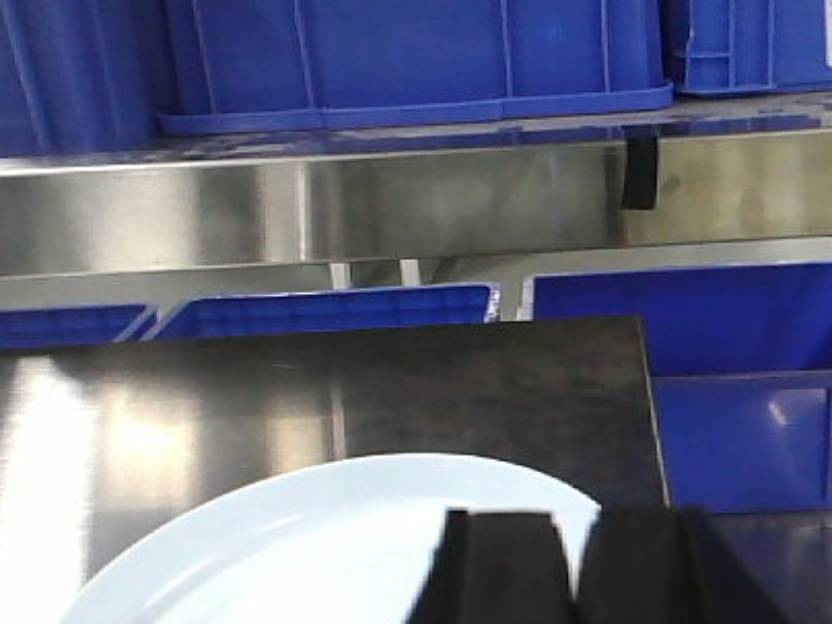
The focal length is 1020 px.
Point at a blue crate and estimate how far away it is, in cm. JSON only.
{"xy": [804, 377], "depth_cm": 106.6}
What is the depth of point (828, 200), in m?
0.540
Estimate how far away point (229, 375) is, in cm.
53.4
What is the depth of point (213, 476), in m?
0.442
